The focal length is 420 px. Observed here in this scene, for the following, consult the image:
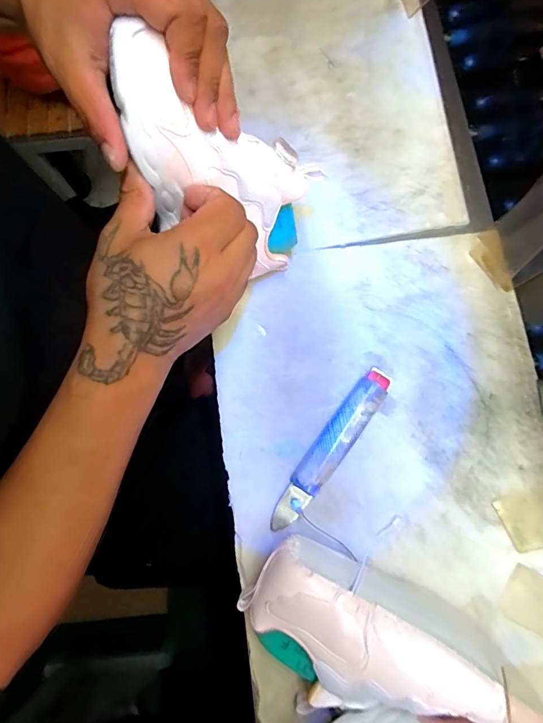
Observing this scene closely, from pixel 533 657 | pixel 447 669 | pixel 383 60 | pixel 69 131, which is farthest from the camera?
pixel 69 131

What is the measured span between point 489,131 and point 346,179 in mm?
210

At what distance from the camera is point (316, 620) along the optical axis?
0.980ft

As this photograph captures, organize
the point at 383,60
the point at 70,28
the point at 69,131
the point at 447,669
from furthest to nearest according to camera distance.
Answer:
the point at 69,131 > the point at 383,60 > the point at 447,669 > the point at 70,28

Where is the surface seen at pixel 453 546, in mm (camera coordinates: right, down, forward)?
(157, 160, 366)

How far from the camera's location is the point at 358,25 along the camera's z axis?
47.4 centimetres

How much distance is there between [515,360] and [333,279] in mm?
188

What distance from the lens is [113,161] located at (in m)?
0.26

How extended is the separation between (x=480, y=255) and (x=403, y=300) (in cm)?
9.3

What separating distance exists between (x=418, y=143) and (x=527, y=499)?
0.36 m

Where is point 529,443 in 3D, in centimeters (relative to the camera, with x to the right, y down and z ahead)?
(23.4, 7.5, 38.3)

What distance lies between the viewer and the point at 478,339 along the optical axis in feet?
1.32

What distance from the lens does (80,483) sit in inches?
10.37

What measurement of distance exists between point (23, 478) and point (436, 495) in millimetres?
323

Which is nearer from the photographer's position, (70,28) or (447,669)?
(70,28)

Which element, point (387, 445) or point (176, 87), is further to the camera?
point (387, 445)

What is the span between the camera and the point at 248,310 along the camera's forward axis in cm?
40.7

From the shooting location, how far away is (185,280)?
10.00 inches

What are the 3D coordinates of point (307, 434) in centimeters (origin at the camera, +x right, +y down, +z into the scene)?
(3.3, 6.6, 38.4)

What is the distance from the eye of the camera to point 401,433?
15.19 inches

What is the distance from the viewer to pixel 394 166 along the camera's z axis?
0.43m

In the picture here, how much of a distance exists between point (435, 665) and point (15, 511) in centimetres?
28.8

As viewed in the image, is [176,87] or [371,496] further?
[371,496]
